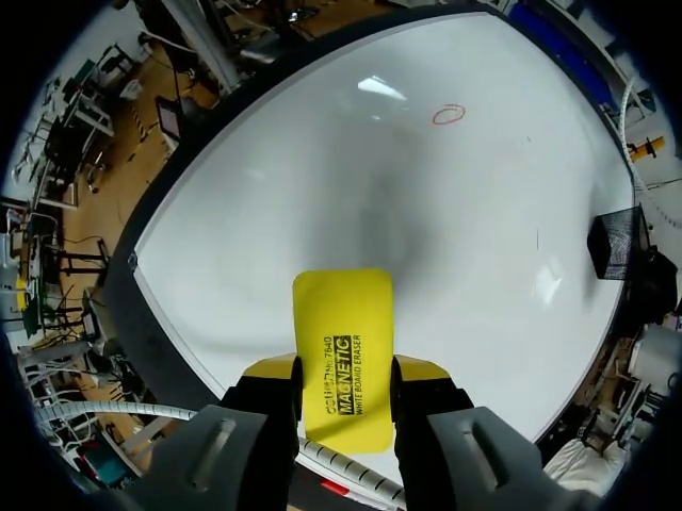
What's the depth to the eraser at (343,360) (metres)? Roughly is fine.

0.09 m

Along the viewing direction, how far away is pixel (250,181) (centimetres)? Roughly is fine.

18 cm

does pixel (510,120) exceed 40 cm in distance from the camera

nope

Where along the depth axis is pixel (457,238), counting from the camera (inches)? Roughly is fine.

7 in

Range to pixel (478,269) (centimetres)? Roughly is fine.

17 cm

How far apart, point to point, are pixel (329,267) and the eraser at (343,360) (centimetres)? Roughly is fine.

9 cm

